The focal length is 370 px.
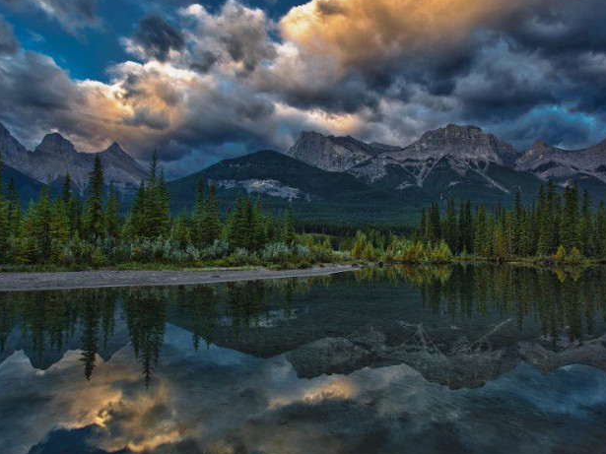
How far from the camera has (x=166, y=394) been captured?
10.5 meters

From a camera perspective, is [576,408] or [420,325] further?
[420,325]

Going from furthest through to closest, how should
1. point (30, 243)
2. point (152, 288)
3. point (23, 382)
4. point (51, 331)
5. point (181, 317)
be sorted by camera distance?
point (30, 243) > point (152, 288) > point (181, 317) > point (51, 331) > point (23, 382)

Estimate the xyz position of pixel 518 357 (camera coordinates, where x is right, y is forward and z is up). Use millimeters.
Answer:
(8193, 13993, -4988)

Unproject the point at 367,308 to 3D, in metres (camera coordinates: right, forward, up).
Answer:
(4.57, 26.50, -5.84)

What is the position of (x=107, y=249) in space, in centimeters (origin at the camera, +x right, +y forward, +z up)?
(-2691, 5245, -319)

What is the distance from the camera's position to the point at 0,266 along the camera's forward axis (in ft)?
137

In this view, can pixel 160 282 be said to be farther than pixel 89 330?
Yes

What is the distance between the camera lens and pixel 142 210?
66817 mm

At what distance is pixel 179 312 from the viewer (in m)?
23.1

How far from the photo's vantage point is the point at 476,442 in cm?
783

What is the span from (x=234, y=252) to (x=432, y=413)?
2347 inches

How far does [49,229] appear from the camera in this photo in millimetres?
50310

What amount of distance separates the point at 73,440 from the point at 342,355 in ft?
30.4

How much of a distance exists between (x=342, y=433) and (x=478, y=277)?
172 feet

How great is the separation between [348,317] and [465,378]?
11.2m

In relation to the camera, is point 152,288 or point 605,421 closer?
point 605,421

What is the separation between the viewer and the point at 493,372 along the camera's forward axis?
1247 cm

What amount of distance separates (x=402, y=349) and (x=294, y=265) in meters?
50.6

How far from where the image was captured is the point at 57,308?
2306 centimetres

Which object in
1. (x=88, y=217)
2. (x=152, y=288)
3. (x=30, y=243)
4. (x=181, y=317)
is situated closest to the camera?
(x=181, y=317)

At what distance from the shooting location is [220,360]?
13867mm

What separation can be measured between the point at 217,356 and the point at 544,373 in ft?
38.0
